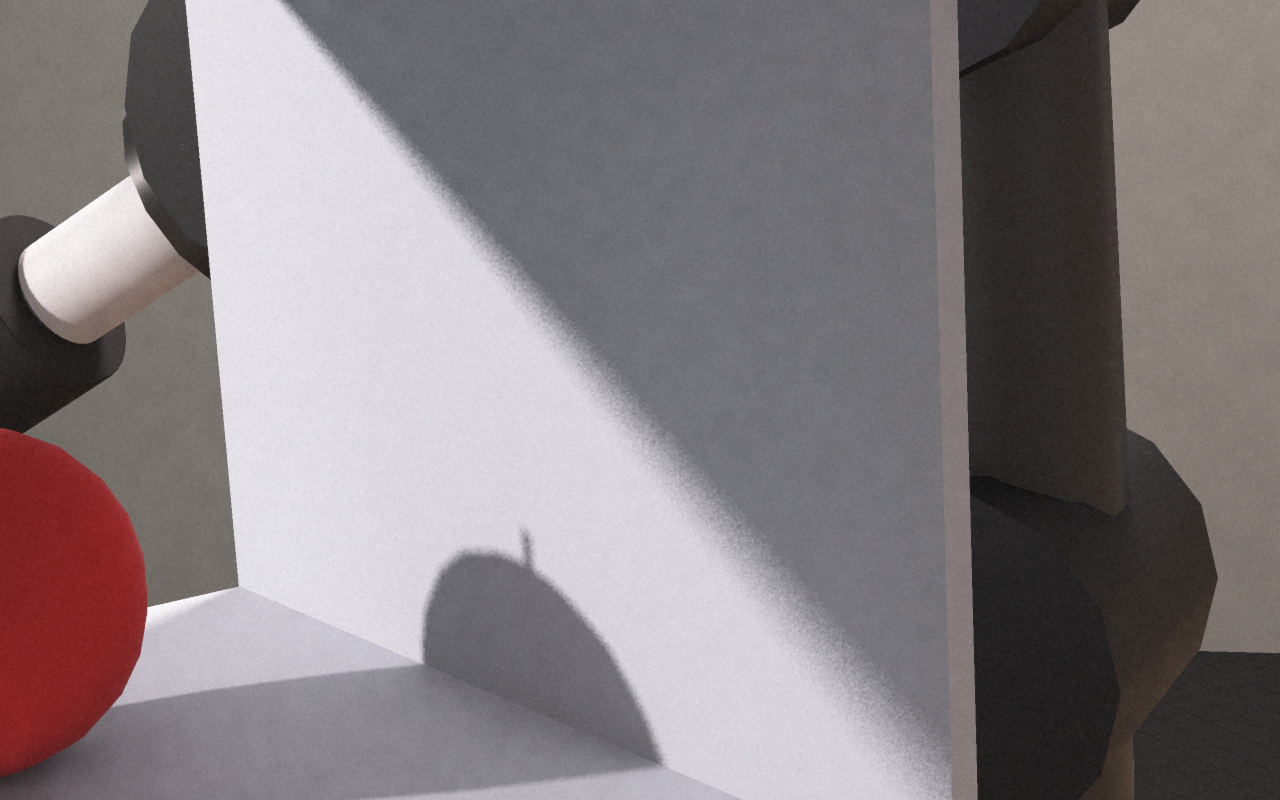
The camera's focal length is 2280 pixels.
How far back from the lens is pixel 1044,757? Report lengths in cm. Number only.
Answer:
61
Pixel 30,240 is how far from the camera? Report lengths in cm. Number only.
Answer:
82
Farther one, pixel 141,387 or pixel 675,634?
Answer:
pixel 141,387
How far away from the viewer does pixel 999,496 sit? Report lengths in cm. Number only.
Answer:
61
